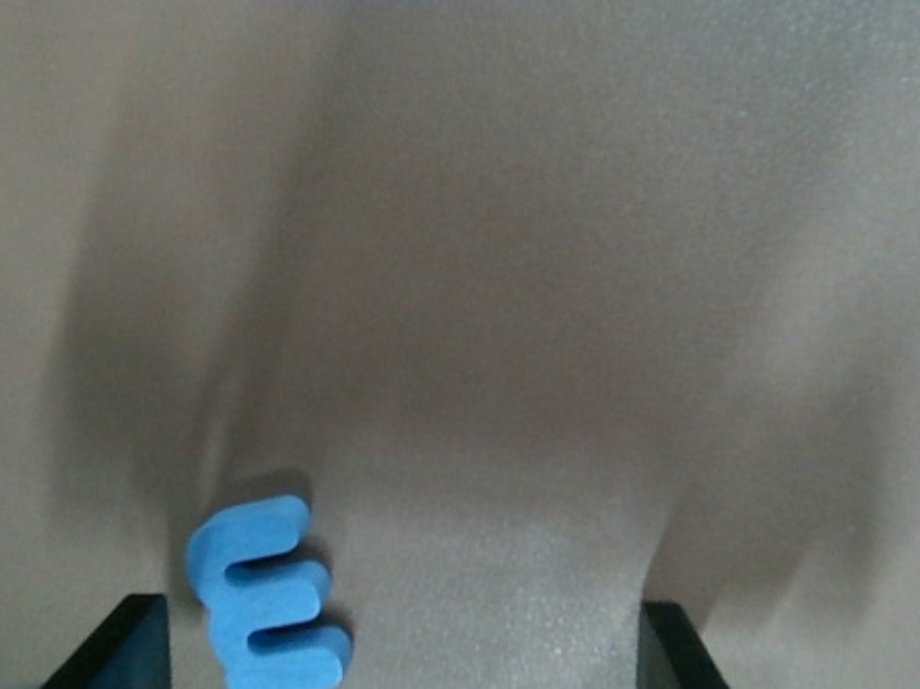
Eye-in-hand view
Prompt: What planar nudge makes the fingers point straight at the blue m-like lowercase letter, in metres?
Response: Just 0.025 m left and 0.016 m up.

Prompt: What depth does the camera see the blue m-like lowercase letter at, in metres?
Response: The blue m-like lowercase letter sits about 0.147 m away.

